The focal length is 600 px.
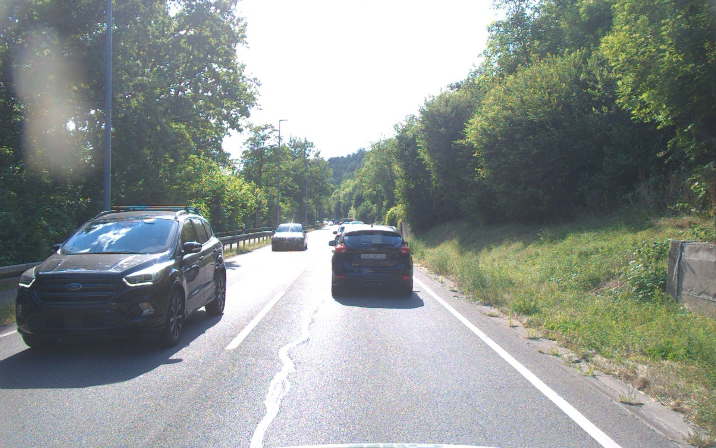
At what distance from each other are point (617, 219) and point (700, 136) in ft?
9.15

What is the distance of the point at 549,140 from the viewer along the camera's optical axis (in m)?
19.9

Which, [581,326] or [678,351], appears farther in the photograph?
[581,326]

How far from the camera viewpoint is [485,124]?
74.7 ft

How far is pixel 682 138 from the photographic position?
14276 millimetres

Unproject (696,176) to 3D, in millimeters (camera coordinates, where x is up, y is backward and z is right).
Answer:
(906, -12976, 7171)

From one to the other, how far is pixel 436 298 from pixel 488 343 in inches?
179

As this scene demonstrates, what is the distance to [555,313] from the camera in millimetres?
9394

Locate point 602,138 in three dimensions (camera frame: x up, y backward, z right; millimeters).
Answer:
(2450, -18893, 7475)

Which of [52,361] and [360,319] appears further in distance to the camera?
[360,319]

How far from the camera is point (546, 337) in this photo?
822 centimetres

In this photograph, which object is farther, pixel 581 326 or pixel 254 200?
pixel 254 200

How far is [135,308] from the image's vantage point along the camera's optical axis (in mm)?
9506

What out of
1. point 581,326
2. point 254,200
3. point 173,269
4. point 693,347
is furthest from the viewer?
point 254,200

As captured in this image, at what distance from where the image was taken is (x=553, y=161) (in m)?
20.5

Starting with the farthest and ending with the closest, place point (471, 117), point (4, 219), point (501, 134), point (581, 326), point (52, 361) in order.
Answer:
point (471, 117), point (501, 134), point (4, 219), point (581, 326), point (52, 361)

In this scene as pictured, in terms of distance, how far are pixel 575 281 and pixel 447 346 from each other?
4.59m

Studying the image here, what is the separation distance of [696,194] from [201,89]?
24.1 metres

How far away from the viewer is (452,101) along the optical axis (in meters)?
29.3

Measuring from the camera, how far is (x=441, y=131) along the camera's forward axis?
94.5 ft

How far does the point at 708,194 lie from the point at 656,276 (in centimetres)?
389

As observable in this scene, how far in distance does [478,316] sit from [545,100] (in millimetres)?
11828

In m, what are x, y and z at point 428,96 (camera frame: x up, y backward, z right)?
(6.21, -31.73, 3.40)
